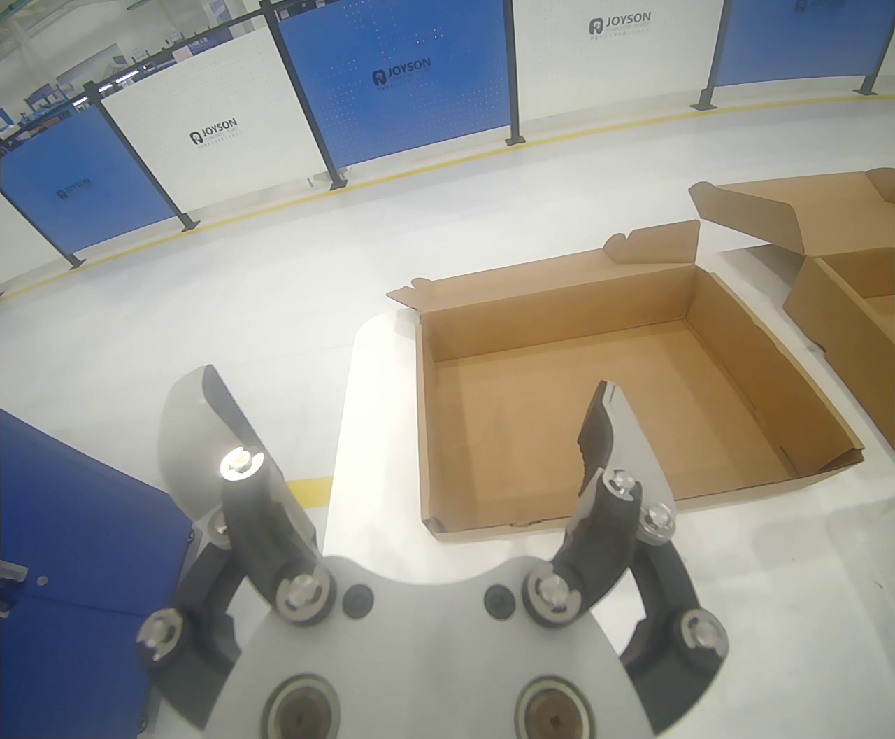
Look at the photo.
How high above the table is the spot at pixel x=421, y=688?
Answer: 0.249m
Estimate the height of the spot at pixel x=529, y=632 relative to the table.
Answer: 0.243m
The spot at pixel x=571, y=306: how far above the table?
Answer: 0.045m
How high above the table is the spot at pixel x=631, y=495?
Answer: 0.229m
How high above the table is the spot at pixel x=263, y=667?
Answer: 0.252m
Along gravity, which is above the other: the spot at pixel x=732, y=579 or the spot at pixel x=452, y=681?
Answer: the spot at pixel x=452, y=681
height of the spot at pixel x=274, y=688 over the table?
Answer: 0.253m
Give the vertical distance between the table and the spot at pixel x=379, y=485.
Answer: 0.000m
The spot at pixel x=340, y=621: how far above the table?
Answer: 0.249m
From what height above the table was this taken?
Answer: 0.314m
